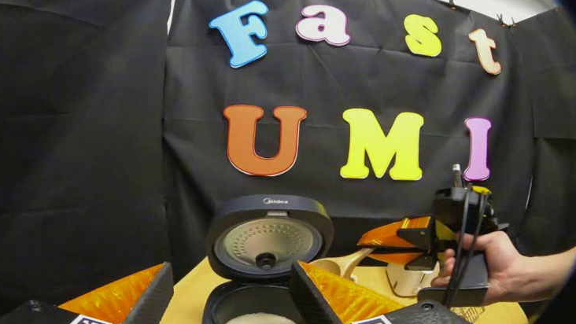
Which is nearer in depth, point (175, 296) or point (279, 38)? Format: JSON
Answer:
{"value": "point (175, 296)"}
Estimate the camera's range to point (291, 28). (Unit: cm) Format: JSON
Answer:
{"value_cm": 89.4}
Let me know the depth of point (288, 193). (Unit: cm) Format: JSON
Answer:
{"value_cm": 92.6}
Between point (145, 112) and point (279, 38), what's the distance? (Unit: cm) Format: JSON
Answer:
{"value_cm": 61.5}
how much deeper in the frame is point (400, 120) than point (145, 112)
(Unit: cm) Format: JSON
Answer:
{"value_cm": 12.4}
